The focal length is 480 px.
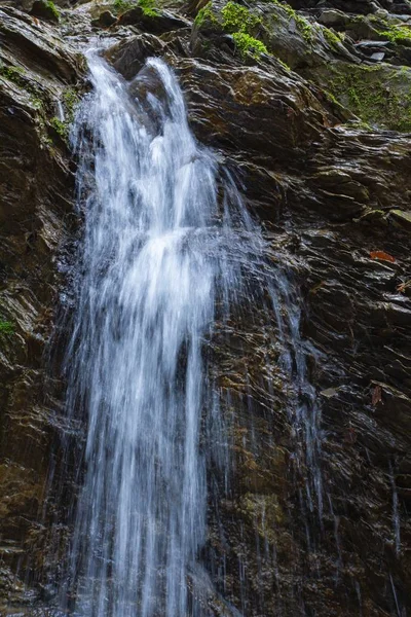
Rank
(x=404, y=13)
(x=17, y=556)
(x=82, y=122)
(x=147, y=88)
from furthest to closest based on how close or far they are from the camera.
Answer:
(x=404, y=13)
(x=147, y=88)
(x=82, y=122)
(x=17, y=556)

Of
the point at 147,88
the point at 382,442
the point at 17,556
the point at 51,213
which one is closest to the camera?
the point at 17,556

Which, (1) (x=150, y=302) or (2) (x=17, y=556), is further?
(1) (x=150, y=302)

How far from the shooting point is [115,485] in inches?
164

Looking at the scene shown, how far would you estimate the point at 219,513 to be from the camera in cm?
415

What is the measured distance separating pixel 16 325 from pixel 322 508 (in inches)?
128

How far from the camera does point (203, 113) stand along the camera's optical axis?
23.7 feet

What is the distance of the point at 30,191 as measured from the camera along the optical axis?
17.3 ft

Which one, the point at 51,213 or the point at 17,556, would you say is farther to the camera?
the point at 51,213

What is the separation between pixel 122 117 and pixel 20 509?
561 cm

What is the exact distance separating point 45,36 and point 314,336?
6148mm

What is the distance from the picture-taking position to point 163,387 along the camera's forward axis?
4.64 meters

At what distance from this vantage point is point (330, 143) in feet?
22.2

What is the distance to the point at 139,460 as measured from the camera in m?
4.30

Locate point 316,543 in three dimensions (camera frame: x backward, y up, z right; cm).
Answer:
(-409, -200, 95)

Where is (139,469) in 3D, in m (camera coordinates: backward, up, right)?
(-4.26, -1.43, -0.59)

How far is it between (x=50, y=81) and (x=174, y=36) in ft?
12.1

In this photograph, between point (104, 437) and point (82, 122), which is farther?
point (82, 122)

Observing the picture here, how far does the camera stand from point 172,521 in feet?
13.4

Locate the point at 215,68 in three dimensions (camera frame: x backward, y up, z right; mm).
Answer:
(-7652, 3826, 156)

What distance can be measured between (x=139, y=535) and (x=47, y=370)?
169 centimetres

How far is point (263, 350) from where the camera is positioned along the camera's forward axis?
480 cm

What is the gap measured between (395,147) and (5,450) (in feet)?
19.8
